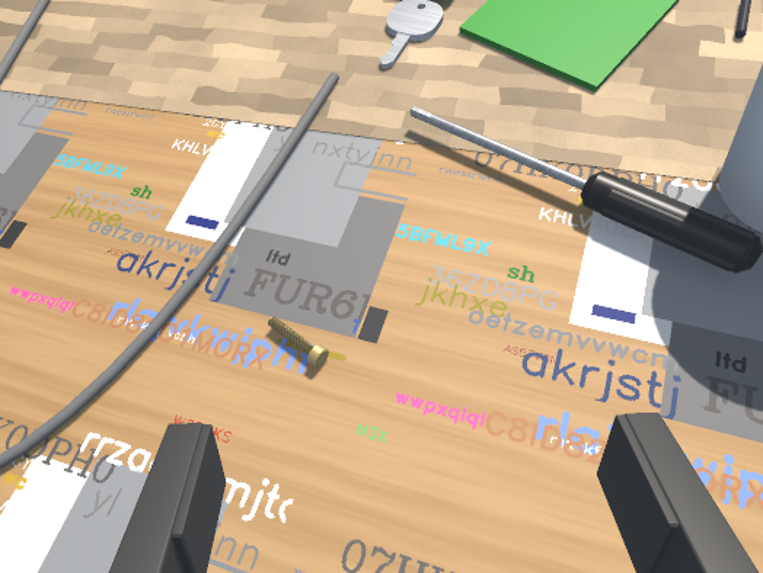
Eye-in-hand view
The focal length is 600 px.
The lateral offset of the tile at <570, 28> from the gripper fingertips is 8 centimetres right.
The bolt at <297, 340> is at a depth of 21 centimetres.
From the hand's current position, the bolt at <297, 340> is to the left.
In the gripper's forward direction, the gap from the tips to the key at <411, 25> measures 22 centimetres.
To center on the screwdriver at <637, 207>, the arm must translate right.
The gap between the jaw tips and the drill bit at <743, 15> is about 26 centimetres.
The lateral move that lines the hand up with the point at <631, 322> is 8 centimetres right.
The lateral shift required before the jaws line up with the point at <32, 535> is 12 centimetres left.
